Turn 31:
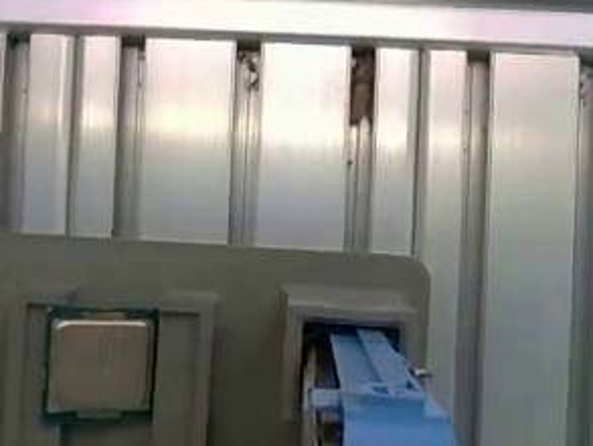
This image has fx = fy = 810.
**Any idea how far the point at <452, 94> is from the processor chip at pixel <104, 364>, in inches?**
That's roughly 5.8 in.

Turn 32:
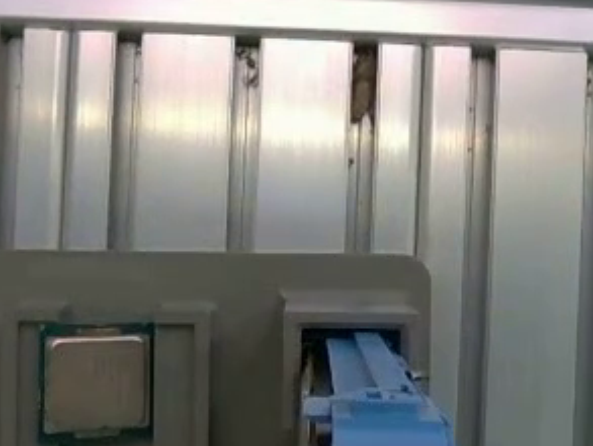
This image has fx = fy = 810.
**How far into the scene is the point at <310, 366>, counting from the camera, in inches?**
Close to 8.6 in.

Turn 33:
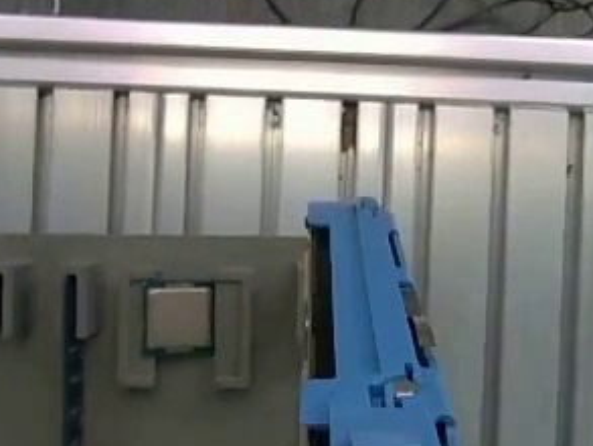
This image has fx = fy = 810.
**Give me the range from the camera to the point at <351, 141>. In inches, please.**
The point at <351, 141> sits about 16.7 in away.

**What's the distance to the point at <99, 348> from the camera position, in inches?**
Around 16.3 in.

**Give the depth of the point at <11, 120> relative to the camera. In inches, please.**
Roughly 16.7 in from the viewpoint.

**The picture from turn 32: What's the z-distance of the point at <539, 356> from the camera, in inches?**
Roughly 10.6 in.

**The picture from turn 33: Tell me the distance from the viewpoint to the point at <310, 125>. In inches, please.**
Roughly 16.6 in.

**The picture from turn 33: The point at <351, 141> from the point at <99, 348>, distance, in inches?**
Just about 6.6 in.

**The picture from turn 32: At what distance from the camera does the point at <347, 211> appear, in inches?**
I'd say 10.7 in.

